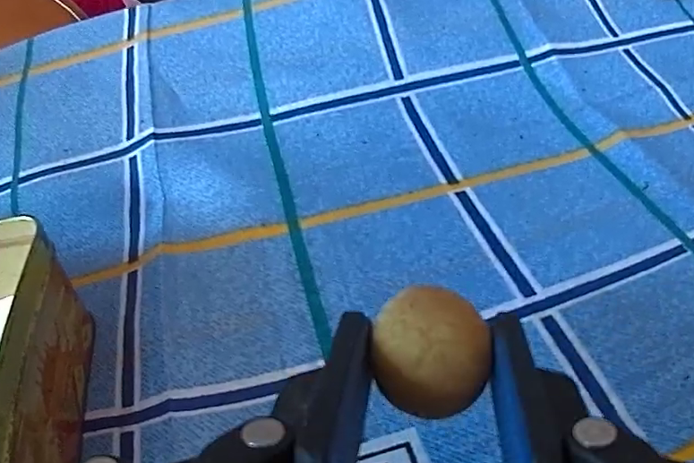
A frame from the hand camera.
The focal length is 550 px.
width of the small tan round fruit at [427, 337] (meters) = 0.024
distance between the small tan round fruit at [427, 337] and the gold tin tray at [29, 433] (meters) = 0.122
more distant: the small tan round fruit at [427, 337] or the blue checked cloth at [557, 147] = blue checked cloth
